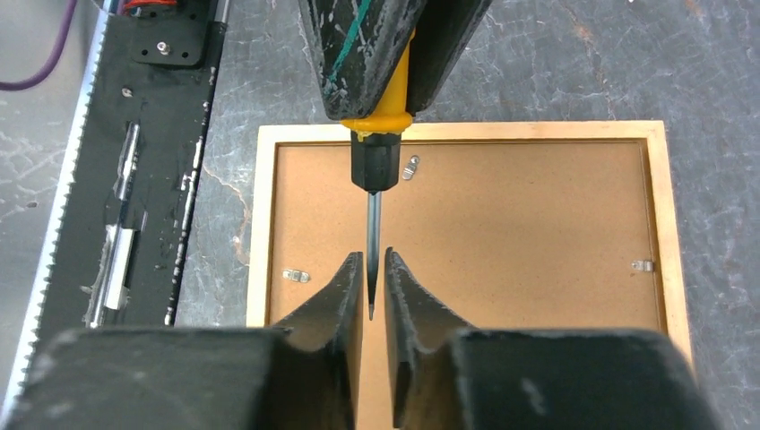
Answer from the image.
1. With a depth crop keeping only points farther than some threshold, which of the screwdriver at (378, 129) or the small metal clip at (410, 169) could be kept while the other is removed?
the small metal clip
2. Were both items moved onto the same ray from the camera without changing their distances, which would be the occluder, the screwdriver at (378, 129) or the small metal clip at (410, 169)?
the screwdriver
